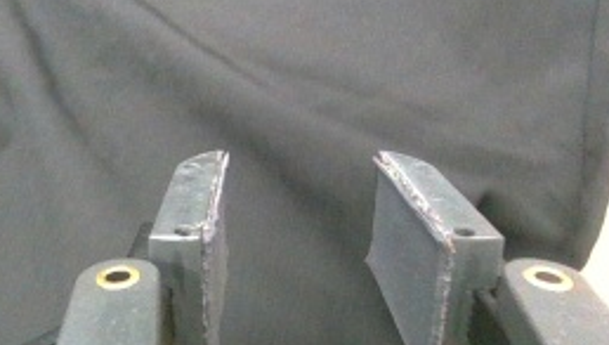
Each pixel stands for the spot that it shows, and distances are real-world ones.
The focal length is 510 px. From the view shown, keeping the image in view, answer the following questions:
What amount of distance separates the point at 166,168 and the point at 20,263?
5.5 cm

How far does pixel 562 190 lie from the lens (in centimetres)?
17.3

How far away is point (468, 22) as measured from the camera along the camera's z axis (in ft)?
0.657

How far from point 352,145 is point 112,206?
0.276ft

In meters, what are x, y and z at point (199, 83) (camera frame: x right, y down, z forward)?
(-0.040, -0.034, 0.191)

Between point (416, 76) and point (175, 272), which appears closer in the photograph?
point (175, 272)

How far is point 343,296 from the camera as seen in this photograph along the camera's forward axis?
15.3 centimetres

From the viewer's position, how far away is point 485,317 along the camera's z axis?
7.5 cm

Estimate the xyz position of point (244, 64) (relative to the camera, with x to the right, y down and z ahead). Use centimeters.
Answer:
(-2.4, -4.1, 19.5)

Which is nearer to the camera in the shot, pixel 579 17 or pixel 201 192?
pixel 201 192

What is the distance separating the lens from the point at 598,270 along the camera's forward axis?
16.1 centimetres

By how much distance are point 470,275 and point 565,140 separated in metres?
0.126

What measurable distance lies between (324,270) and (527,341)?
0.096 meters

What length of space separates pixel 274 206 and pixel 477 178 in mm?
67

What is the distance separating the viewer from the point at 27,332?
14.2 centimetres

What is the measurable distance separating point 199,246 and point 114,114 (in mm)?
129

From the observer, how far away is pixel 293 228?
16.4 centimetres

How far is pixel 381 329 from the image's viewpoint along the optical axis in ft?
0.486

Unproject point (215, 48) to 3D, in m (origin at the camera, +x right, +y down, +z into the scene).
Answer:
(-0.035, -0.049, 0.199)

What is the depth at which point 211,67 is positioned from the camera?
194 mm

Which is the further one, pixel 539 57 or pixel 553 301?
pixel 539 57
